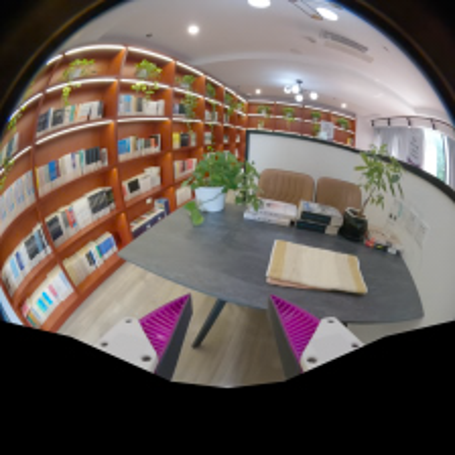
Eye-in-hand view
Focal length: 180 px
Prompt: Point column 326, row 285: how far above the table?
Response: 0.7 inches

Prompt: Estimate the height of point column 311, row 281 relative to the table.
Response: 0.6 inches

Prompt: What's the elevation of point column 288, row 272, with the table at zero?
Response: 0.6 inches

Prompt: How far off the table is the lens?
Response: 14.4 inches

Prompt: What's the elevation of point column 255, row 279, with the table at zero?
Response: 0.0 inches

